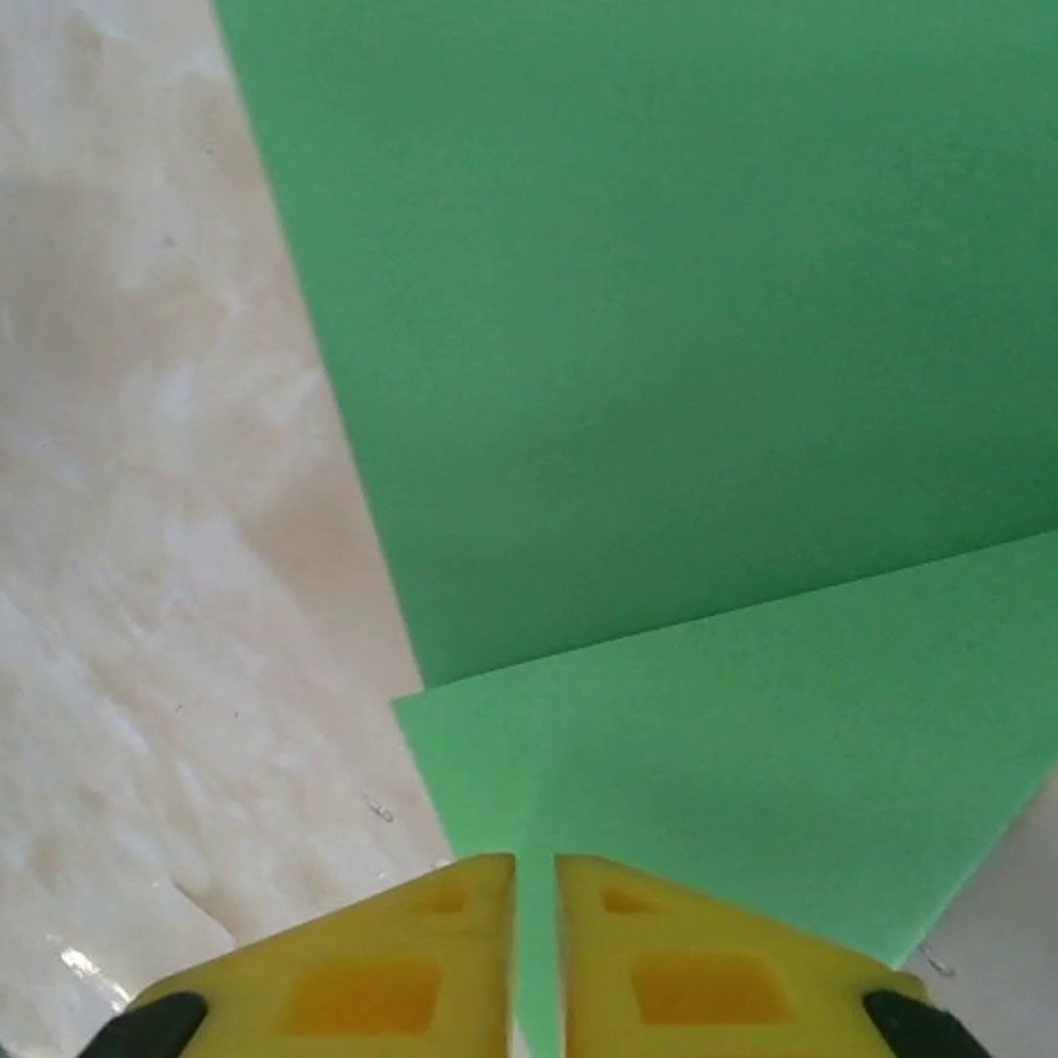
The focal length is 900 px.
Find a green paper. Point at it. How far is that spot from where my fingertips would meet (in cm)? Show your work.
Where the fingertips would meet: at (537, 899), depth: about 9.3 cm
Green paper: at (814, 756), depth: about 10.7 cm
Forward = object depth - fingertip depth = 10.7 - 9.3 = 1.4 cm
Right of the fingertips: about 3.3 cm
Down from the fingertips: about -1.2 cm
Distance = sqrt(forward^2 + right^2 + down^2) = sqrt(1.4^2 + 3.3^2 + (-1.2)^2) = 3.8 cm
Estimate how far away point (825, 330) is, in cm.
10.1
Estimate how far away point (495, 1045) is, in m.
0.061
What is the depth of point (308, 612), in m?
0.151
